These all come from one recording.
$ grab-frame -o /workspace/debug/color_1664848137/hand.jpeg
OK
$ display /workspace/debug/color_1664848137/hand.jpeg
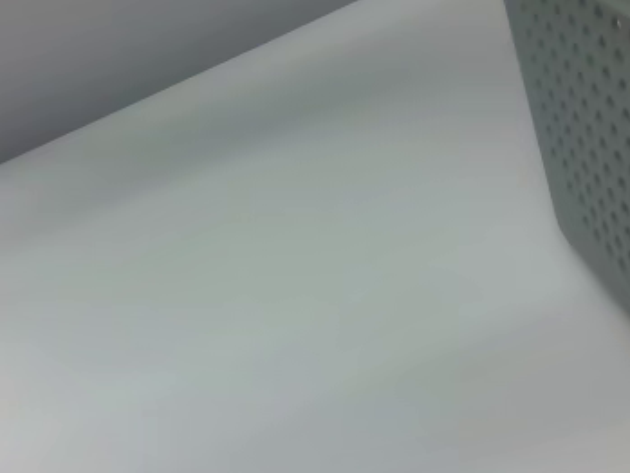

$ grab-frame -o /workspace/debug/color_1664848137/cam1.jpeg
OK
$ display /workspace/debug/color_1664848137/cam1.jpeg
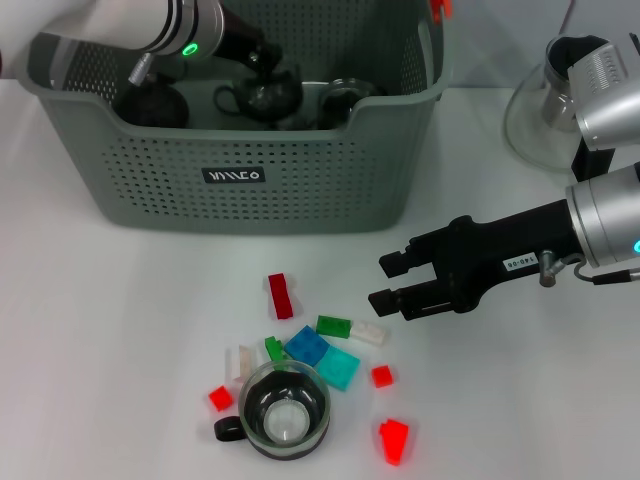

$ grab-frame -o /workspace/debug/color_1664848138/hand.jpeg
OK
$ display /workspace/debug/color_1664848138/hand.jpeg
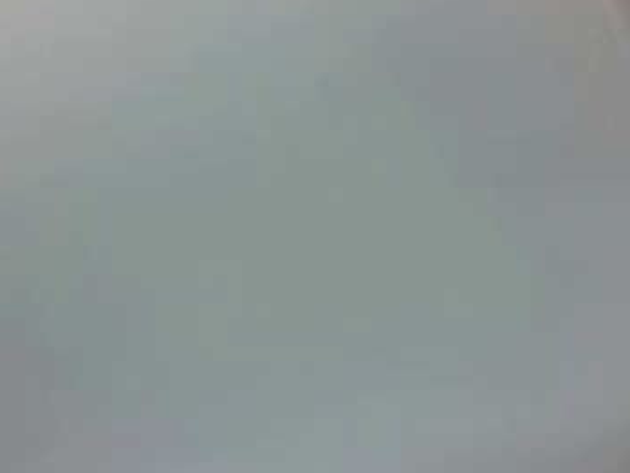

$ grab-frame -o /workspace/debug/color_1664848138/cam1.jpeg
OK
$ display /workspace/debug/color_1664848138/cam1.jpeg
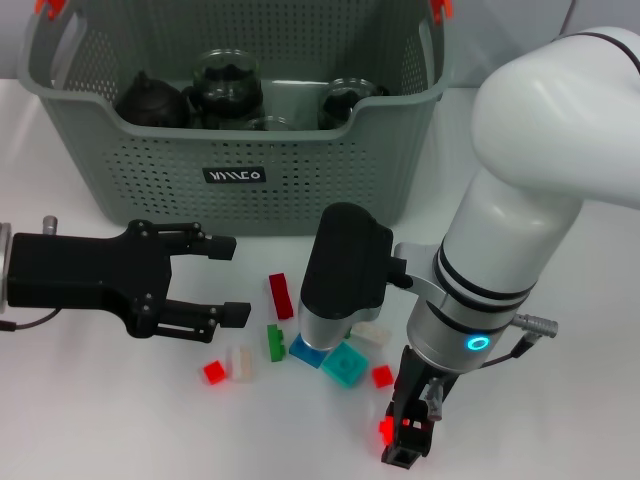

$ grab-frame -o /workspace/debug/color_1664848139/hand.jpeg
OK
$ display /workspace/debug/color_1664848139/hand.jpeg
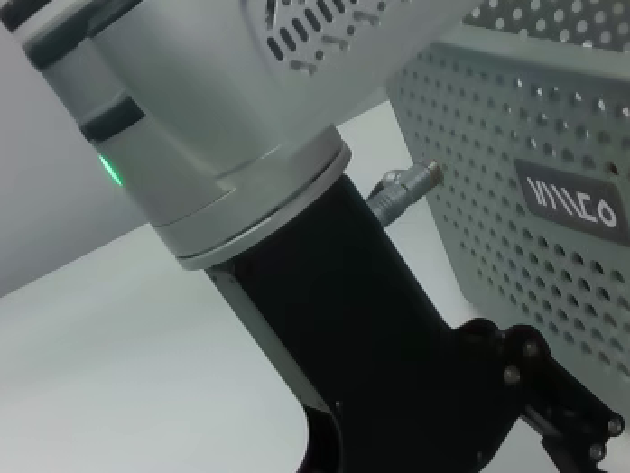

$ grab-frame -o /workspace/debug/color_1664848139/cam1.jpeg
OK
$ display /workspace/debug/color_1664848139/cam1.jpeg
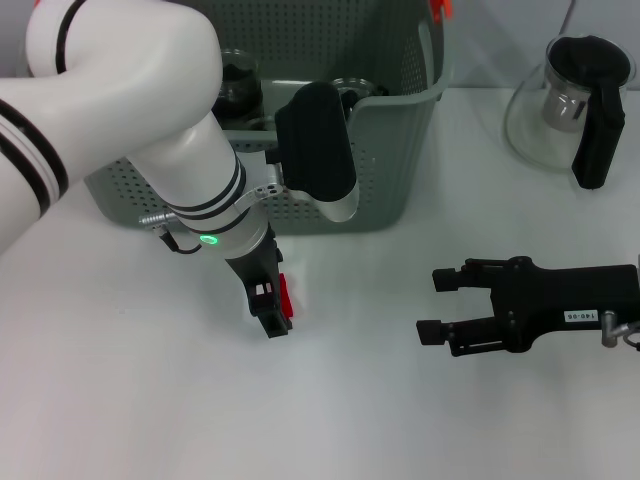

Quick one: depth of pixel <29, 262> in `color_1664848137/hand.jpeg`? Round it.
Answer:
59 centimeters
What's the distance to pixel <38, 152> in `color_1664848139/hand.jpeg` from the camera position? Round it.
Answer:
78 centimeters
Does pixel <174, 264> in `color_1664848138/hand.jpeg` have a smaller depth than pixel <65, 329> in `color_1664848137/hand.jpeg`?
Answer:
Yes
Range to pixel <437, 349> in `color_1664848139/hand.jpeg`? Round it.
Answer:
29 centimeters
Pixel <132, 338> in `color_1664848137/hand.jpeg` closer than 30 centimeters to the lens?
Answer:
No
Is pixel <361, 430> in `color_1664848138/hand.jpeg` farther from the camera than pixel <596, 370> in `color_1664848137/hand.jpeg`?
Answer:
No
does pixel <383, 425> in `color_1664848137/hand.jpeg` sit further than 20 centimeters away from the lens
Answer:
Yes
